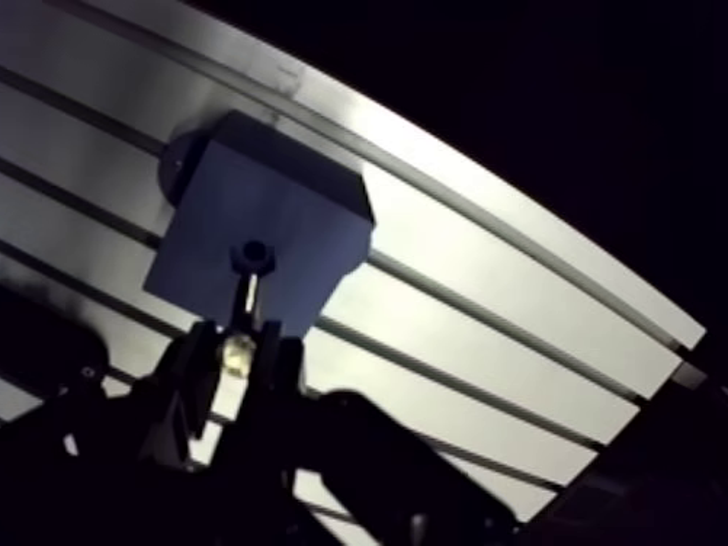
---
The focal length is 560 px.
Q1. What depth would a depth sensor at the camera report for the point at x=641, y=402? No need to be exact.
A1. The estimated depth of the point at x=641, y=402 from the camera is 38 cm.

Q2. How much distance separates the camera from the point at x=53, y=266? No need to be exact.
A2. The distance between the lens and the point at x=53, y=266 is 29 cm.

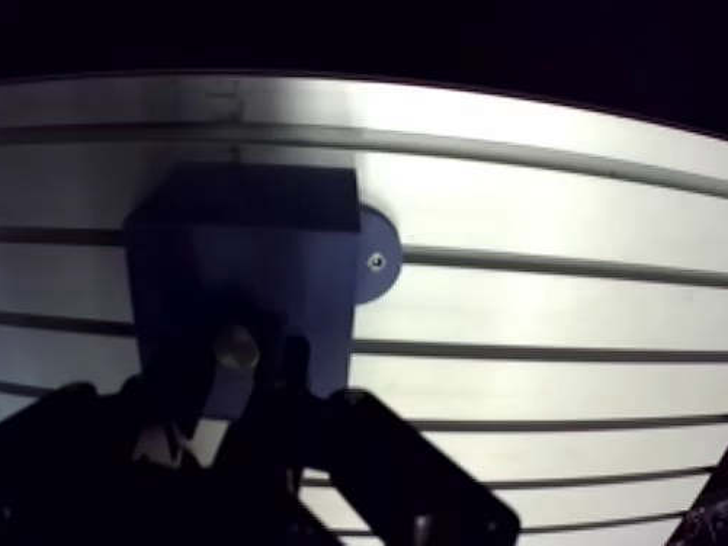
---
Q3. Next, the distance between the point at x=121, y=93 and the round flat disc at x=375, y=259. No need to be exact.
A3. The segment joining the point at x=121, y=93 and the round flat disc at x=375, y=259 has a length of 13 cm.

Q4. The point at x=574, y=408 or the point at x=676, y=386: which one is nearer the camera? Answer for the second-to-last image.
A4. Measured from the camera, the closer of the point at x=574, y=408 and the point at x=676, y=386 is the point at x=574, y=408.

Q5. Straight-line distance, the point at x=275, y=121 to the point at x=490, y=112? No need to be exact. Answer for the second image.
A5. The point at x=275, y=121 and the point at x=490, y=112 are 9 cm apart.

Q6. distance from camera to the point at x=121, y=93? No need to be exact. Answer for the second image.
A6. From where the picture was taken, the point at x=121, y=93 is about 21 cm away.

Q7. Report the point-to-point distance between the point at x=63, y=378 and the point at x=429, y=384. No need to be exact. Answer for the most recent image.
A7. Measured point to point, the point at x=63, y=378 and the point at x=429, y=384 are 20 cm apart.

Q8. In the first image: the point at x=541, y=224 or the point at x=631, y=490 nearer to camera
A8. Of the point at x=541, y=224 and the point at x=631, y=490, the lower depth value goes to the point at x=541, y=224.

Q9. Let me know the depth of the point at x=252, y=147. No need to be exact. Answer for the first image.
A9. Along the camera's viewing axis, the point at x=252, y=147 is 22 cm out.

